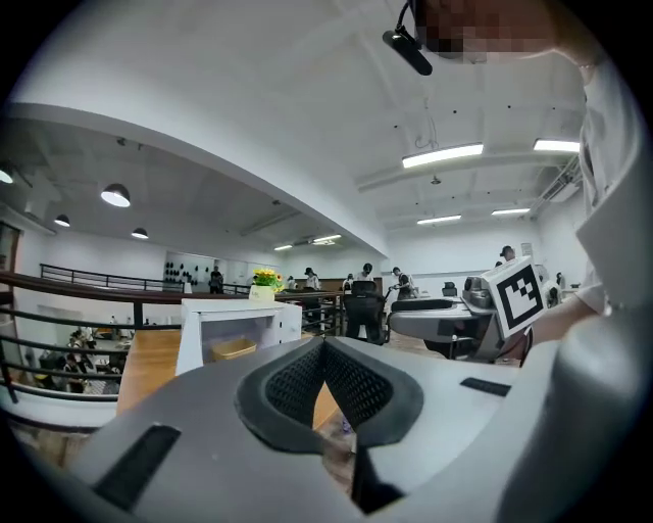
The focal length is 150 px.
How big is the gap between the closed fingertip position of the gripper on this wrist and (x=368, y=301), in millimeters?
1775

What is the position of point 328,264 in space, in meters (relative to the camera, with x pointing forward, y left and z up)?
(5.702, -0.102, -0.091)

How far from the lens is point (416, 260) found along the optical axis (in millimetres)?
4682

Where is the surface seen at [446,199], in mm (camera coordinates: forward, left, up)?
(3429, -3331, 1706)

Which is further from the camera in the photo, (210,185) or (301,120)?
(210,185)

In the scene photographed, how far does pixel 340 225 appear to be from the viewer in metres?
2.591

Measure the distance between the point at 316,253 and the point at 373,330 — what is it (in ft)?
14.333

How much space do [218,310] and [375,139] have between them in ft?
10.179

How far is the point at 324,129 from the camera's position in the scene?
2018mm

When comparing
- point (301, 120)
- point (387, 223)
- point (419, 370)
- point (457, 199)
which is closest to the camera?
point (419, 370)

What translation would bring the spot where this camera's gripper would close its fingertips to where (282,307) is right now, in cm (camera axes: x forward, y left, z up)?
(49.1, 18.4, -13.6)

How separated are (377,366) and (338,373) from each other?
0.032m

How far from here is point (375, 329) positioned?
1.789m

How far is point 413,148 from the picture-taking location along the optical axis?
2235 millimetres

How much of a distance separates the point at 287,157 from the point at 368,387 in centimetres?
215.2

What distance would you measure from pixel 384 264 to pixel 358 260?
0.906m

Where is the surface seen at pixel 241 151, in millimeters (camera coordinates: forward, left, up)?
(1182, 803, 1054)

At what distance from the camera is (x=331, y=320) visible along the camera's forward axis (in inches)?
112.42

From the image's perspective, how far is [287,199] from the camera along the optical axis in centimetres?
177.6

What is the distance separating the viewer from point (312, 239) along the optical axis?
5.498 metres

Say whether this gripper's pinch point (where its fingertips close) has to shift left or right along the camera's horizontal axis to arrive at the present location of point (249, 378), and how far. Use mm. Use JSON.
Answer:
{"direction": "left", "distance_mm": 41}

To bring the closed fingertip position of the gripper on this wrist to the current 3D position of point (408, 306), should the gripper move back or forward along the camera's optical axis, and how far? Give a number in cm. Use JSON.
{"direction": "forward", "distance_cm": 11.6}

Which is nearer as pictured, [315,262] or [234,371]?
[234,371]

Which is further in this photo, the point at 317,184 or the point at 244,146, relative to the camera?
the point at 317,184

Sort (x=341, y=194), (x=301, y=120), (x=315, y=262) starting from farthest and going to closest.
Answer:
(x=315, y=262), (x=341, y=194), (x=301, y=120)

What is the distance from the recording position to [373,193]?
352.2 centimetres

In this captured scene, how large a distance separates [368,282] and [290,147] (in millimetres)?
1989
